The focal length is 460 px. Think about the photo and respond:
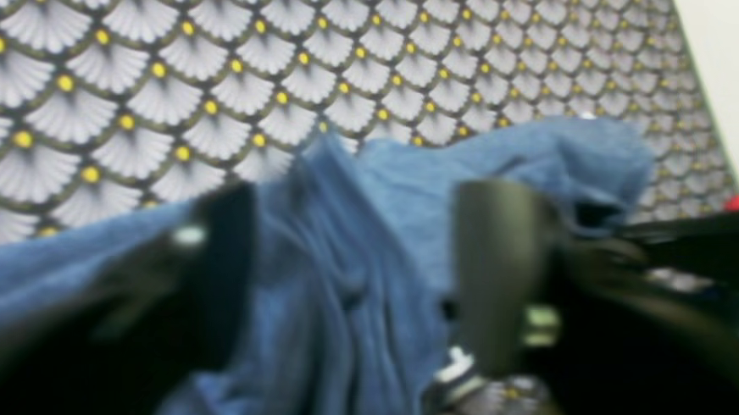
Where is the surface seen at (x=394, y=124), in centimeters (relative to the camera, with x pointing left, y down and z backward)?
(-1.4, -4.7, -27.0)

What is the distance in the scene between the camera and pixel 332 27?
10.53 inches

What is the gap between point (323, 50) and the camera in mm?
260

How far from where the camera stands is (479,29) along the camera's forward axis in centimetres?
32.9

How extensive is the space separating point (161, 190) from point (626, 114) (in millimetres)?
367

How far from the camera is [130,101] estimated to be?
0.665 ft

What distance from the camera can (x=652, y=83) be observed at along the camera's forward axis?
1.388 ft

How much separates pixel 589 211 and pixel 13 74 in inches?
11.92

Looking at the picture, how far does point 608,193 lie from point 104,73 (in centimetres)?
28.3

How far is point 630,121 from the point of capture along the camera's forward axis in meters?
0.393

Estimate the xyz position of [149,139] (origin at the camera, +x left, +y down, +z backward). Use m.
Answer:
(0.096, -0.030, -0.202)

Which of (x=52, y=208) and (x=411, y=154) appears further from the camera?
(x=411, y=154)

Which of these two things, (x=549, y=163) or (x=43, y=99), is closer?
(x=43, y=99)

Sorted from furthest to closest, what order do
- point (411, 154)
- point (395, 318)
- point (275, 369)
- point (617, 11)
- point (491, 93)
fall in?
1. point (617, 11)
2. point (491, 93)
3. point (411, 154)
4. point (395, 318)
5. point (275, 369)

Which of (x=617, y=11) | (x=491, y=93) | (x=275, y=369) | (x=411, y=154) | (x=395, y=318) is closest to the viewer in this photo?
(x=275, y=369)

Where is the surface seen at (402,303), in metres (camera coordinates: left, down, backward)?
(-0.015, 0.043, -0.203)

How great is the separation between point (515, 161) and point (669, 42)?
0.303m

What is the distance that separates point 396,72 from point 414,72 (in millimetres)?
14

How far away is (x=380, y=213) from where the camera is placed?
0.217 meters

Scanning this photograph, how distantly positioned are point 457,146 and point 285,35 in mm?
112

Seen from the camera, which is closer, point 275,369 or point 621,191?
point 275,369

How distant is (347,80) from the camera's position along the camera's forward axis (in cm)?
26.2

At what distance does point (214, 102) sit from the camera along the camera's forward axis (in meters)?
0.221
